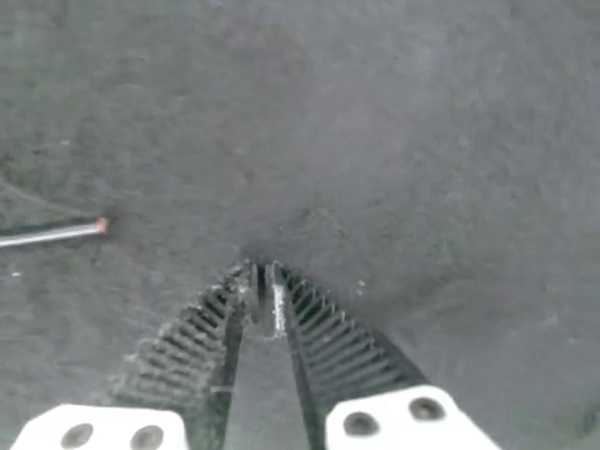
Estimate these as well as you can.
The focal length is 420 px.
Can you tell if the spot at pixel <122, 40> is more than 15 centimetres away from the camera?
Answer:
no
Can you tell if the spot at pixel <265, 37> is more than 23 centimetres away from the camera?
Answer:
no
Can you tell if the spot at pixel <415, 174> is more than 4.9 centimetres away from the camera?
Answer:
yes
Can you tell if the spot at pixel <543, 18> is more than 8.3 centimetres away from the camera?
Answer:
yes
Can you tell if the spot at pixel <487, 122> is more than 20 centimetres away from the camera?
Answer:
no
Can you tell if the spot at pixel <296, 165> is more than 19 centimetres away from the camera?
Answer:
no
